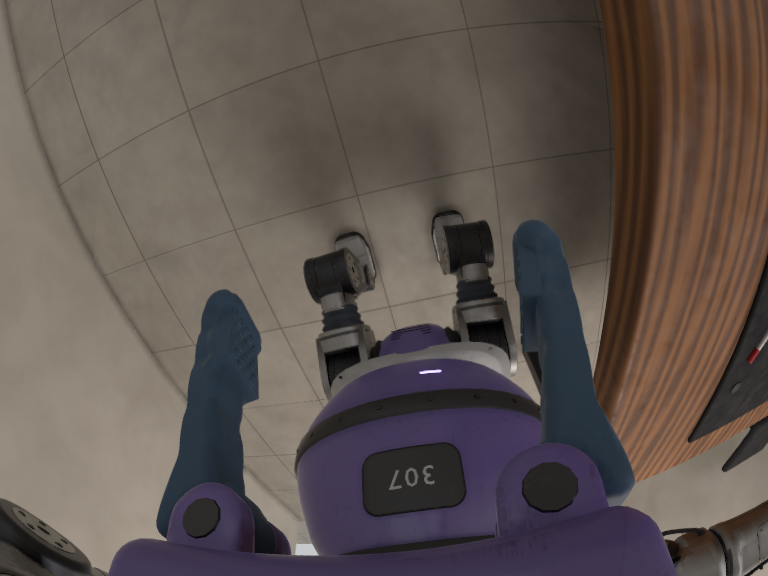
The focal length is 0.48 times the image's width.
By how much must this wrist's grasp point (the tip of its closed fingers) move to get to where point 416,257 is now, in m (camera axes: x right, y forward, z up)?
(0.117, 1.151, 0.106)

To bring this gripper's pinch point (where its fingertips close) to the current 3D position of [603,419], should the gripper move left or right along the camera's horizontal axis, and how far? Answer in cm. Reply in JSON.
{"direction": "right", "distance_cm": 4.4}

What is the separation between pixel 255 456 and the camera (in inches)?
78.38

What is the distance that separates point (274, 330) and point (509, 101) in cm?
121.1

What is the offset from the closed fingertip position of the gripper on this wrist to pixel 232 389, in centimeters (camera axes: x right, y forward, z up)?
(-4.4, -3.1, -3.2)

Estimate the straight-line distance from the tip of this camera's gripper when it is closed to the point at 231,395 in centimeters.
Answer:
6.4

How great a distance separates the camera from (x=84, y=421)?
1.030 meters

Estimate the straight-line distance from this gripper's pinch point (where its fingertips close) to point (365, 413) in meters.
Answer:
0.360

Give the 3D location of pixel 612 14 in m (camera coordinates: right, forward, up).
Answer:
(0.313, 0.339, 0.375)

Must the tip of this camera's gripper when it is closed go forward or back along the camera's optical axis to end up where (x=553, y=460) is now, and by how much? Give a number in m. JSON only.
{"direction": "back", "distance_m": 0.083}

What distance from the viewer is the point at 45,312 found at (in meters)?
0.960

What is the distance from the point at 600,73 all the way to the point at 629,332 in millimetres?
902

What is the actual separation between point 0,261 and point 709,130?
5.997 feet

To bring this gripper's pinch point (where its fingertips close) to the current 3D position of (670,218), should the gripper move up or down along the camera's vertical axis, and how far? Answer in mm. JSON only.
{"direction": "up", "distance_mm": 100}

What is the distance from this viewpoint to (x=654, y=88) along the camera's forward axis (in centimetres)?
32.9

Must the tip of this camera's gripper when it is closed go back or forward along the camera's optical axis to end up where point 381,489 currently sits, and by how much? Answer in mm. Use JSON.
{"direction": "forward", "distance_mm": 235}

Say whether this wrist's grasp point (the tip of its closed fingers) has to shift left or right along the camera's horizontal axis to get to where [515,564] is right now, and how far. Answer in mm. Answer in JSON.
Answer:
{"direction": "right", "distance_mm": 18}

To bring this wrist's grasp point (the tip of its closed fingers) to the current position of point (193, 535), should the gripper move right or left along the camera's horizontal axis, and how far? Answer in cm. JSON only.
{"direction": "left", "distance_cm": 3.3}

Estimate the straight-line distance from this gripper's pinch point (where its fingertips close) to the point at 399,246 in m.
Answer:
1.138

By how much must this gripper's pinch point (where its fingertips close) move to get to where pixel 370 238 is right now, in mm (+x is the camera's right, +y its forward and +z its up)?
(-43, 1110, 167)
